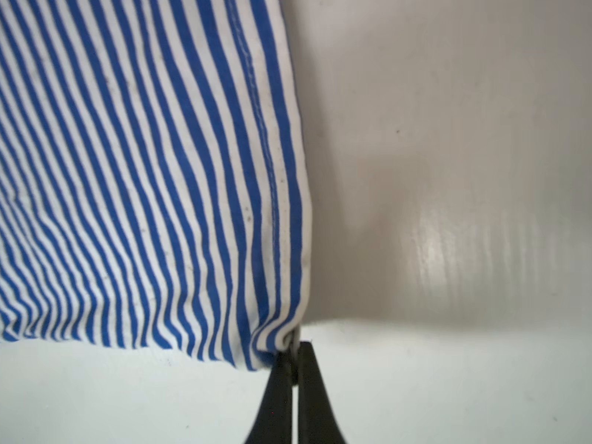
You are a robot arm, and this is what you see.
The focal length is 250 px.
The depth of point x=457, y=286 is 9.2 centimetres.
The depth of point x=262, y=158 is 9.1 centimetres.
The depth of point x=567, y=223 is 7.9 centimetres.
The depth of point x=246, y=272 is 10.7 centimetres.
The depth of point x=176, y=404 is 14.4 centimetres.
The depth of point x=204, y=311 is 11.8 centimetres.
